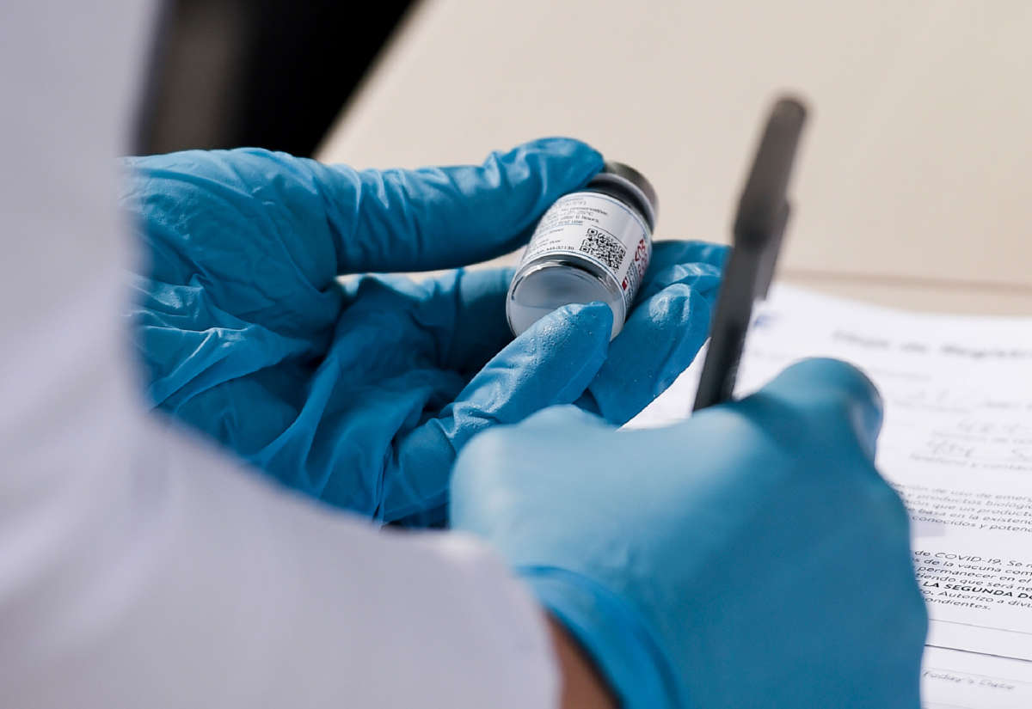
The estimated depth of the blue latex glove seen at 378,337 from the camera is 45cm.
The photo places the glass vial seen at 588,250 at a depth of 41cm.
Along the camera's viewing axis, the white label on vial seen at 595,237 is 42cm out.
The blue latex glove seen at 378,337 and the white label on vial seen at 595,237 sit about 7cm from each other.
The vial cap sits 44cm from the camera.
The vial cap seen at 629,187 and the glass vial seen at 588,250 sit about 4cm from each other.
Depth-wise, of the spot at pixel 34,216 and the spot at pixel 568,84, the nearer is the spot at pixel 34,216.
